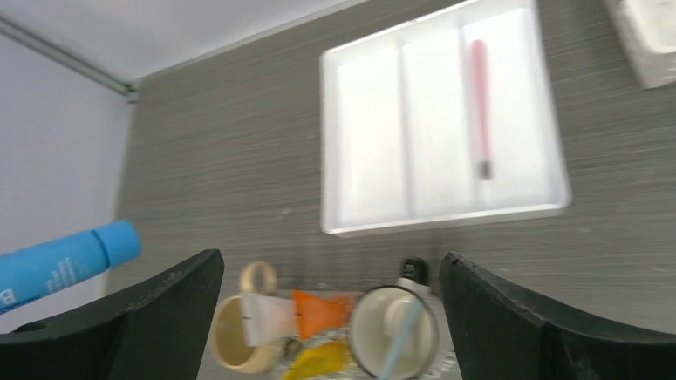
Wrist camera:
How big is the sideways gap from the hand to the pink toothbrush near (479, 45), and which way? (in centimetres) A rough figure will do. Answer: 19 centimetres right
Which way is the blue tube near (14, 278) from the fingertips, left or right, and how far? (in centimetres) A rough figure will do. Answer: 17 centimetres left
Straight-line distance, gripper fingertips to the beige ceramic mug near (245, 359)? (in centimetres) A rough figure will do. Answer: 37 centimetres
